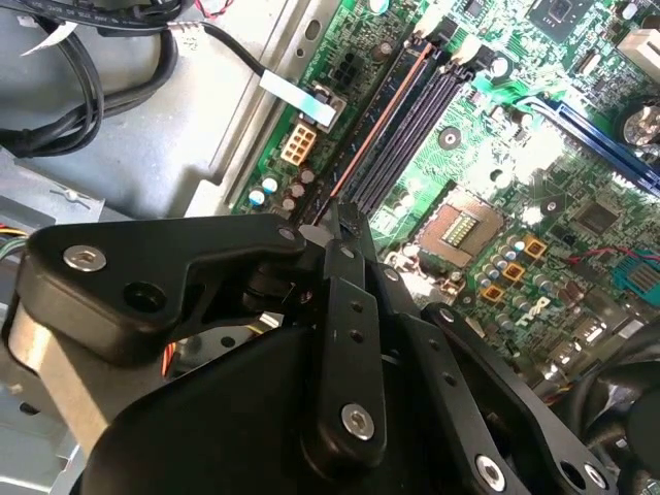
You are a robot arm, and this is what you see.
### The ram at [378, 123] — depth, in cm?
Looks like 16.9 centimetres.

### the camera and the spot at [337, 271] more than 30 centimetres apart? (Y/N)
N

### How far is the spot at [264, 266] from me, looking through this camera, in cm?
10.5 centimetres.

